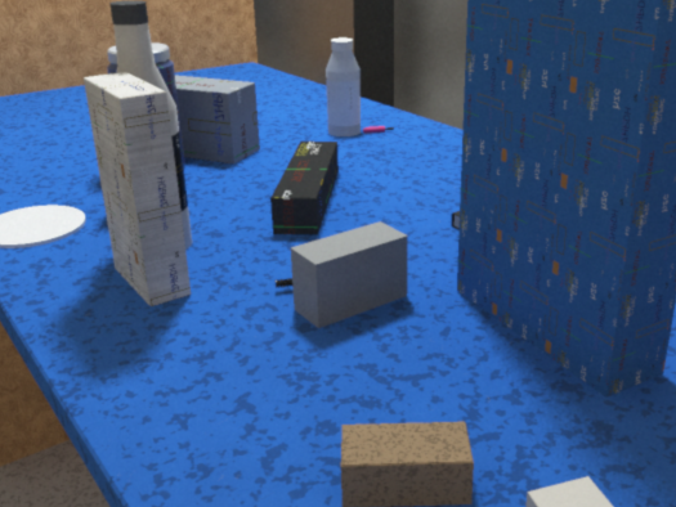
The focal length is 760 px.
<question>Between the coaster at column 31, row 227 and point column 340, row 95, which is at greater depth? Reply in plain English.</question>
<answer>That's point column 340, row 95.</answer>
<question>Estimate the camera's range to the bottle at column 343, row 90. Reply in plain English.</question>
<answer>Depth: 1.061 meters.</answer>
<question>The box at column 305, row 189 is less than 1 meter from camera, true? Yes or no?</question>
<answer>yes</answer>
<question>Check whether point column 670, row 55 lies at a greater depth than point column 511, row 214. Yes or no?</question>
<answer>no</answer>
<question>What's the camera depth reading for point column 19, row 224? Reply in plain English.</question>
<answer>I'd estimate 0.813 meters.</answer>
